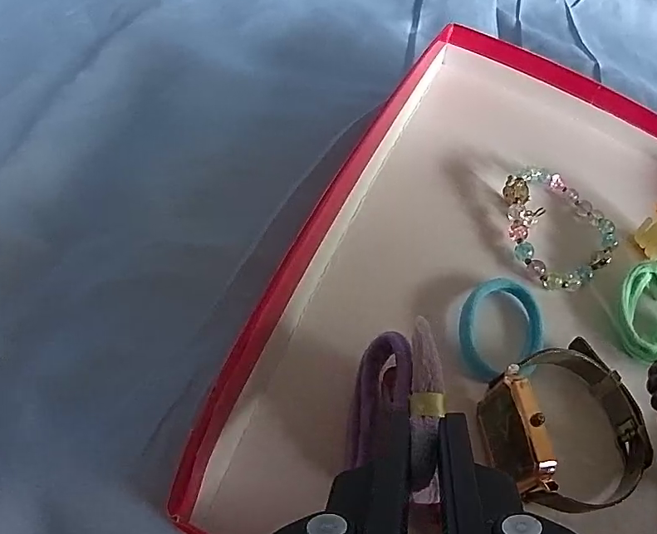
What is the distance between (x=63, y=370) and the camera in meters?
0.159

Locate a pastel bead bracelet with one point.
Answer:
[555,238]

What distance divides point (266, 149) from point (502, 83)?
0.147 m

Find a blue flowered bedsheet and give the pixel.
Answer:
[115, 83]

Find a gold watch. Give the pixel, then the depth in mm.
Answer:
(522,432), 128 mm

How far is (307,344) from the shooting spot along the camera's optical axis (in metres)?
0.159

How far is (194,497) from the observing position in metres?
0.107

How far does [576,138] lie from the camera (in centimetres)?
26.0

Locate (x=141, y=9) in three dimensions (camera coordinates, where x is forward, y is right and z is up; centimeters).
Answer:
(33.1, -14.7, 19.0)

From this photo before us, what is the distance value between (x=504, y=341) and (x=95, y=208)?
181 millimetres

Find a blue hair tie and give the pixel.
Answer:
(497,325)

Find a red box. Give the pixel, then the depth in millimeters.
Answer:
(315, 233), 159 millimeters

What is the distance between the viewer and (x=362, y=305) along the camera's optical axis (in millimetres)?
171

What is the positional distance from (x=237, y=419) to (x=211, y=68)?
0.224 m

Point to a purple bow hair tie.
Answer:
[394,391]

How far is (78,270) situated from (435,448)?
0.509 ft

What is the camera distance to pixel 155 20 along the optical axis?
1.054 feet

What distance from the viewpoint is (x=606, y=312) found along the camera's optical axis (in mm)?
181

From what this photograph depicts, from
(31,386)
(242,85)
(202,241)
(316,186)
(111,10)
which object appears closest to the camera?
(31,386)

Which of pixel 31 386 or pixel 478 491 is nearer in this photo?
pixel 478 491

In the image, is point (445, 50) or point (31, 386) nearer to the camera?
point (31, 386)

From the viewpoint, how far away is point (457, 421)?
0.108 m

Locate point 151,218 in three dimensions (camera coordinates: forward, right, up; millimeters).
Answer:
(202, -73, 20)
